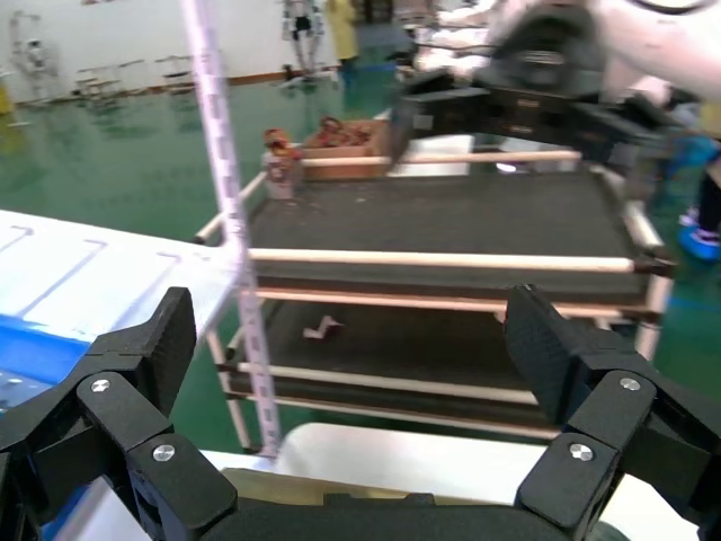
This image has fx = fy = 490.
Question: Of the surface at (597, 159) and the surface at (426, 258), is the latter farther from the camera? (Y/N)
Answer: Y.

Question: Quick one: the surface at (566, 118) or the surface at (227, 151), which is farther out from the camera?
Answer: The surface at (227, 151).

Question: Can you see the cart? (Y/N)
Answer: Y.

